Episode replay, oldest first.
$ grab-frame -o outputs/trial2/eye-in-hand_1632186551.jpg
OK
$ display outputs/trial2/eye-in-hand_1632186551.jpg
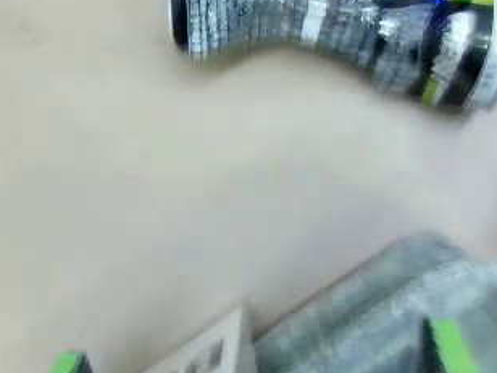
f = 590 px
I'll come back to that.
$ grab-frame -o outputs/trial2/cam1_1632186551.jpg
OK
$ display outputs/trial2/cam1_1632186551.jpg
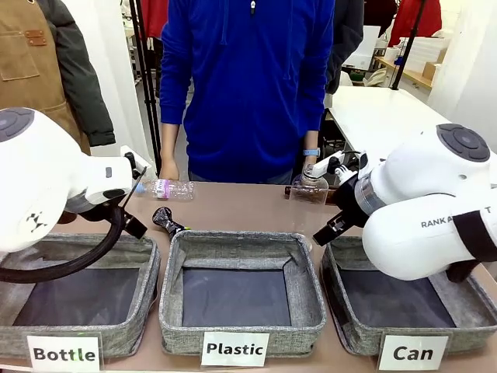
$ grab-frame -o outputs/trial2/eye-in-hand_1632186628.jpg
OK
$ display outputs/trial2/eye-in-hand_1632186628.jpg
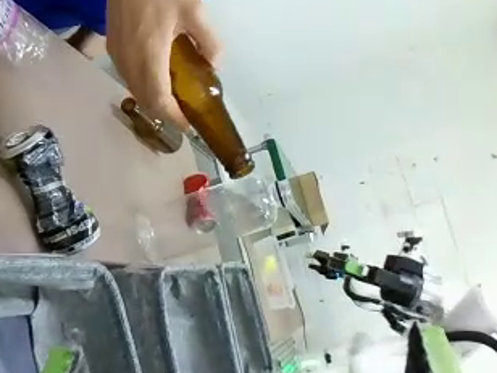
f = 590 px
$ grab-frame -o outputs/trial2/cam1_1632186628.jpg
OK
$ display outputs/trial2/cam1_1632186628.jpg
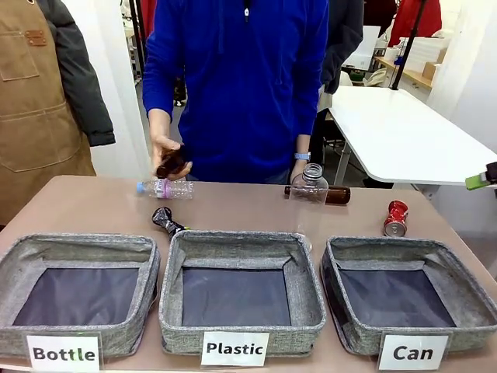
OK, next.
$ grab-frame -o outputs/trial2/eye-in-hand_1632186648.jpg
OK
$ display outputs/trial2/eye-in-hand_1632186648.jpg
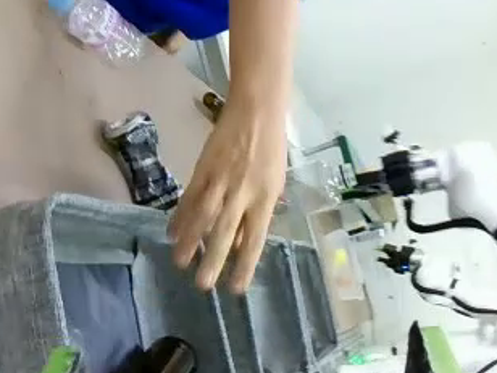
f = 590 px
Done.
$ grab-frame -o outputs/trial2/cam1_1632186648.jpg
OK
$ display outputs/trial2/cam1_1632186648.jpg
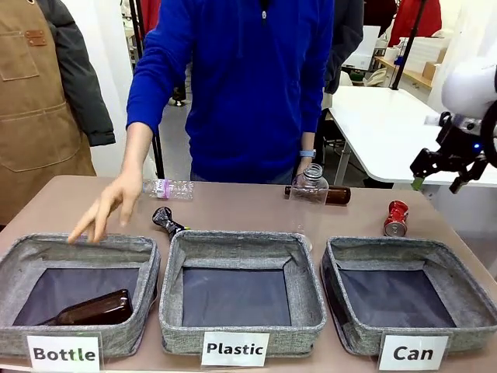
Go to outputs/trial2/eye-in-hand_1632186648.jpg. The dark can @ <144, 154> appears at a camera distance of 661 mm.
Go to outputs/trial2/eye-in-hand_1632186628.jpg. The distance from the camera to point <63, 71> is 744 mm.
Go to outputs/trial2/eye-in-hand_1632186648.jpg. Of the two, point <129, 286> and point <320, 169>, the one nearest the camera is point <129, 286>.
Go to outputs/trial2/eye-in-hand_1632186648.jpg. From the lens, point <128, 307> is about 588 mm away.
